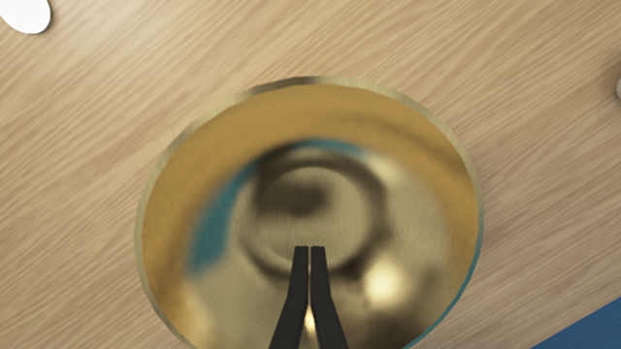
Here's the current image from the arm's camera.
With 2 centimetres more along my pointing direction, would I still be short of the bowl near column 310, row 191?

yep

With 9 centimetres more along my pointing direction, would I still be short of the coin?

nope

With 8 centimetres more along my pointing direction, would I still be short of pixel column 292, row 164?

nope

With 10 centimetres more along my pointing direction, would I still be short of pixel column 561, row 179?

nope

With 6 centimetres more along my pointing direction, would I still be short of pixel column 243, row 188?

nope

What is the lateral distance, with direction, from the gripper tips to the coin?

left 12 centimetres

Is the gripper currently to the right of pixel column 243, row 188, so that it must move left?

yep

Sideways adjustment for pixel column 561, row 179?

right 16 centimetres

